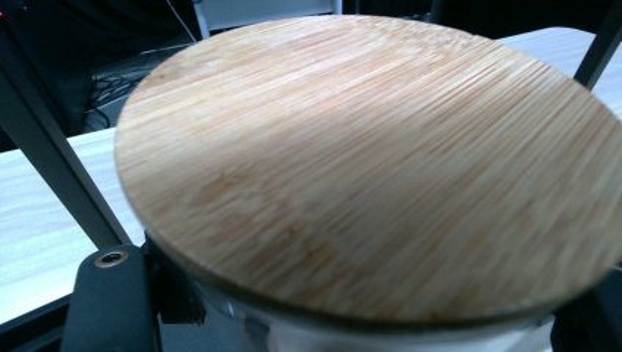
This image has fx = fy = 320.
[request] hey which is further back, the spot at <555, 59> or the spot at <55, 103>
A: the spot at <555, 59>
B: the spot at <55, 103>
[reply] B
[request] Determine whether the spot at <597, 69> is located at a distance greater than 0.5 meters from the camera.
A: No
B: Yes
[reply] A
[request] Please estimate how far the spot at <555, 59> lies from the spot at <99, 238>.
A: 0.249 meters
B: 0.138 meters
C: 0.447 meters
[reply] C
